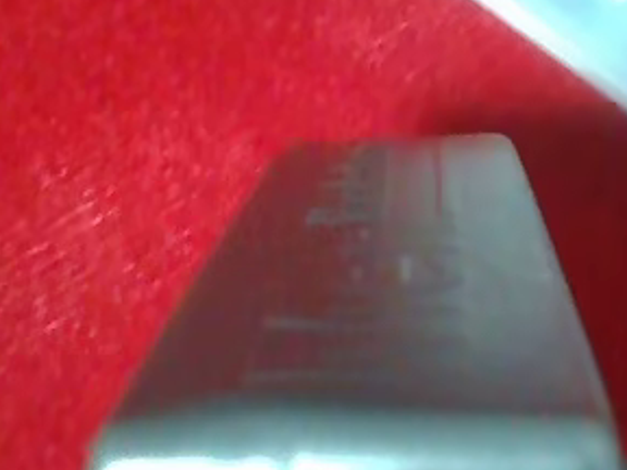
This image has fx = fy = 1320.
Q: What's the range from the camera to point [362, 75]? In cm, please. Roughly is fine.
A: Approximately 19 centimetres
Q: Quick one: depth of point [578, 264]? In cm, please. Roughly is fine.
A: Approximately 19 centimetres
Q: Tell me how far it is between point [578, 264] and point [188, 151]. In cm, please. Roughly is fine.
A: Approximately 6 centimetres
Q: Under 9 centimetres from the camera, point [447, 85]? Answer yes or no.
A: No
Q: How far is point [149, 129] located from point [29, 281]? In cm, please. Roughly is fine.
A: Approximately 3 centimetres
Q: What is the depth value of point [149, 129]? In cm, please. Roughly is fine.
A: Approximately 19 centimetres
